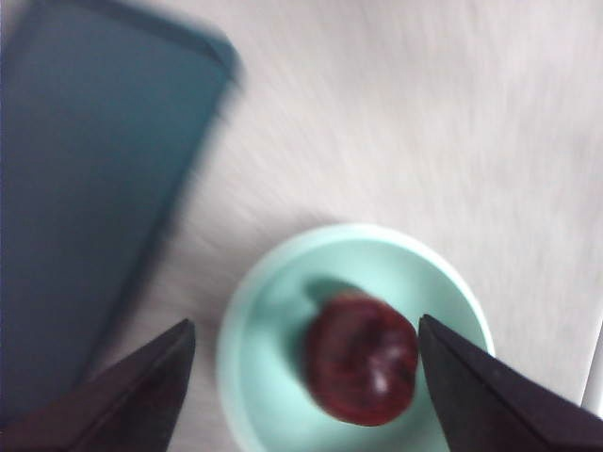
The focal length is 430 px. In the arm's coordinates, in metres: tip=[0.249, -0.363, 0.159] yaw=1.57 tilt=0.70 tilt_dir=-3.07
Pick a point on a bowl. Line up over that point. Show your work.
Bowl: pixel (289, 306)
Spot straight below the gripper: (322, 346)
Error right in the image ≈ -0.019 m
Error up in the image ≈ 0.024 m
Image right, in the arm's axes = (cos(yaw), sin(yaw)) = (cos(1.57), sin(1.57)) = (0.001, 1.000)
Image up, in the arm's axes = (-sin(yaw), cos(yaw)) = (-1.000, 0.001)
Move = error right · image right + error up · image up = -0.019 · (0.001, 1.000) + 0.024 · (-1.000, 0.001) = (-0.024, -0.019) m
Goal = tip + move = (0.249, -0.363) + (-0.024, -0.019) = (0.225, -0.382) m
Distance to move = √((-0.024)² + (-0.019)²) = 0.031 m
Lined up to begin with (within 0.02 m)? 0.031 ≥ 0.02, so no
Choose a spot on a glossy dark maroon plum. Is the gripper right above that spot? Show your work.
Glossy dark maroon plum: pixel (361, 350)
Spot straight below the gripper: (322, 346)
Error right in the image ≈ 0.017 m
Error up in the image ≈ -0.002 m
Image right, in the arm's axes = (cos(yaw), sin(yaw)) = (cos(1.57), sin(1.57)) = (0.001, 1.000)
Image up, in the arm's axes = (-sin(yaw), cos(yaw)) = (-1.000, 0.001)
Move = error right · image right + error up · image up = 0.017 · (0.001, 1.000) + (-0.002) · (-1.000, 0.001) = (0.002, 0.017) m
Goal = tip + move = (0.249, -0.363) + (0.002, 0.017) = (0.251, -0.346) m
Distance to move = √(0.002² + 0.017²) = 0.017 m
Lined up (within 0.02 m)? 0.017 < 0.02, so yes
